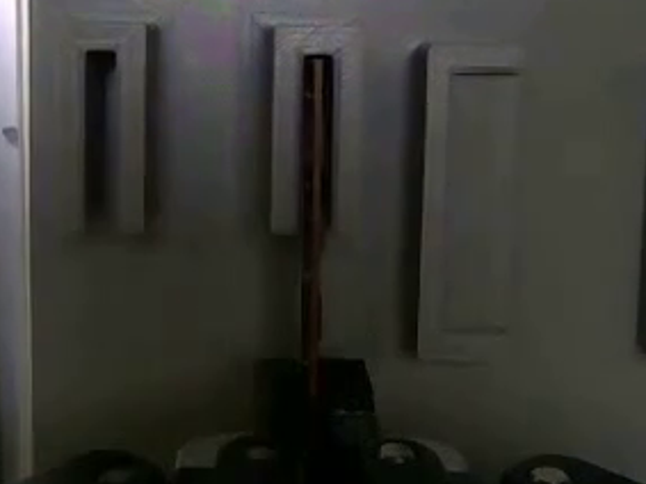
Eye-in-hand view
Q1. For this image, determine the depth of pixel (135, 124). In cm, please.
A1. 15.5 cm

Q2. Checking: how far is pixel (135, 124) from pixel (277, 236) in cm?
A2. 3.5 cm

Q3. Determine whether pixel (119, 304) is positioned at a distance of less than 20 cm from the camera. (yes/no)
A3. yes

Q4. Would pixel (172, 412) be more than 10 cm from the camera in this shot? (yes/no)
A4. yes

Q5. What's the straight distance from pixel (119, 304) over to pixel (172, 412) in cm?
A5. 2.4 cm

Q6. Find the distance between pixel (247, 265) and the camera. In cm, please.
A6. 17.3 cm

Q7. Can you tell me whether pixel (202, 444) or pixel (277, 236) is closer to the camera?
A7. pixel (202, 444)

